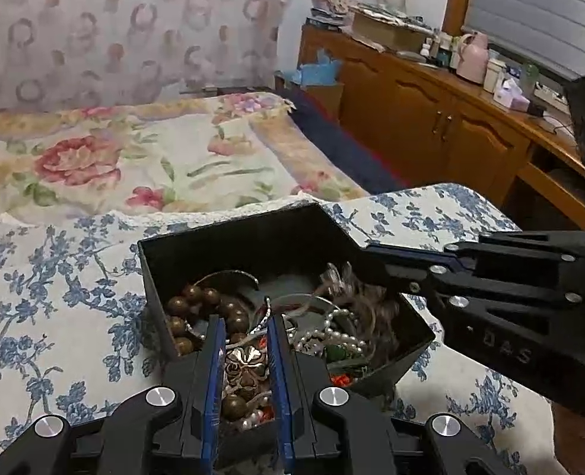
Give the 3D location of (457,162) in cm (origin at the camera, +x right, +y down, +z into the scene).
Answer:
(69.1, -30.6, 138.4)

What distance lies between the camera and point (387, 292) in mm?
210

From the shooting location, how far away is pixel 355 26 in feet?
5.52

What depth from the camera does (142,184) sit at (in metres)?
0.82

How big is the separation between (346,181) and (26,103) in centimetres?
167.2

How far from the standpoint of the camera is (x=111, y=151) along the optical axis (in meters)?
0.92

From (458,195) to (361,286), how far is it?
28.9cm

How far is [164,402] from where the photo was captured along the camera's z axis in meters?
0.07

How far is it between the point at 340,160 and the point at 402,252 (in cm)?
94.4

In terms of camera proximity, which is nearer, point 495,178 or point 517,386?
point 517,386

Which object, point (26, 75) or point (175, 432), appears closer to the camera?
point (175, 432)

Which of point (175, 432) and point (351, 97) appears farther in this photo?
point (351, 97)

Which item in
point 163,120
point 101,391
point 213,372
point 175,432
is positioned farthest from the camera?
point 163,120

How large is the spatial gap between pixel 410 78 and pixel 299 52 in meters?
0.91

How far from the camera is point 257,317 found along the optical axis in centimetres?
22.2

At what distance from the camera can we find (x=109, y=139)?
38.02 inches

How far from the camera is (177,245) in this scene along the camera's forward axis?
21.5 cm

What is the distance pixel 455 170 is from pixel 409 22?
2.543ft

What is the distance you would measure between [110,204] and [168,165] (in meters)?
0.23

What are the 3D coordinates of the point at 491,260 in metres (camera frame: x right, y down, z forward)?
(0.101, 0.011, 0.165)

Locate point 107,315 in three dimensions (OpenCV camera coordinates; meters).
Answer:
(-0.124, 0.054, 0.220)

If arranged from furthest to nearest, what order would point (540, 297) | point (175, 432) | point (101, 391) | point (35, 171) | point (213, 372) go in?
1. point (35, 171)
2. point (101, 391)
3. point (540, 297)
4. point (213, 372)
5. point (175, 432)

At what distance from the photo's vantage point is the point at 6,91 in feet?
4.36
